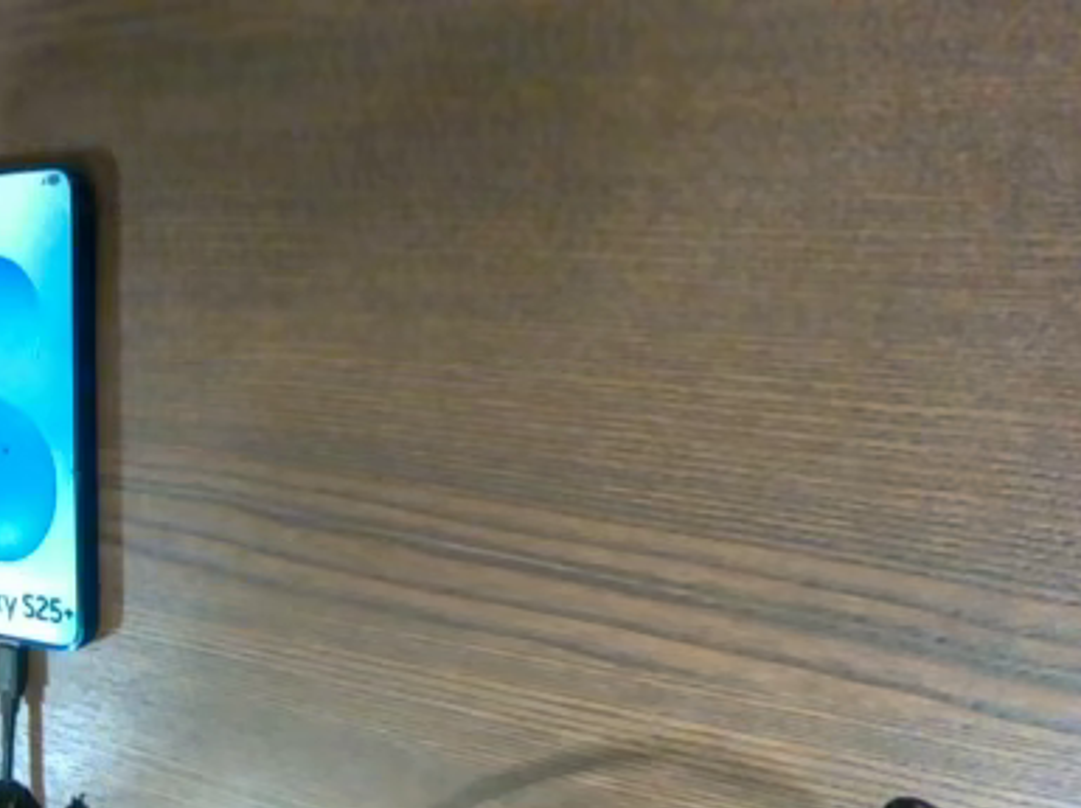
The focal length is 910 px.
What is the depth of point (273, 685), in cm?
28.4
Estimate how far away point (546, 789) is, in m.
0.25
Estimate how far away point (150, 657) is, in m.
0.30
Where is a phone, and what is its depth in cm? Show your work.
Location: (7, 279)
Opposite edges: (2, 173), (17, 641)
Apparent span = sqrt((17 - 2)^2 + (641 - 173)^2) = 468 px
Actual span ≈ 15.7 cm
Depth = focal length * actual span / apparent span = 910 * 15.7 / 468 = 30.5 cm
